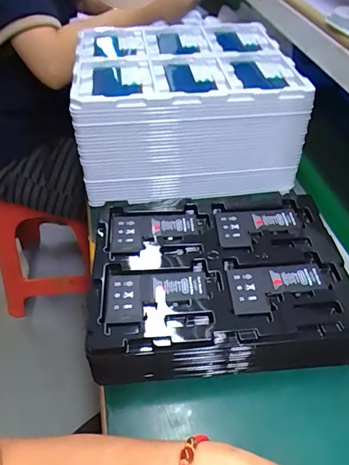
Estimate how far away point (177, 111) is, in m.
0.59
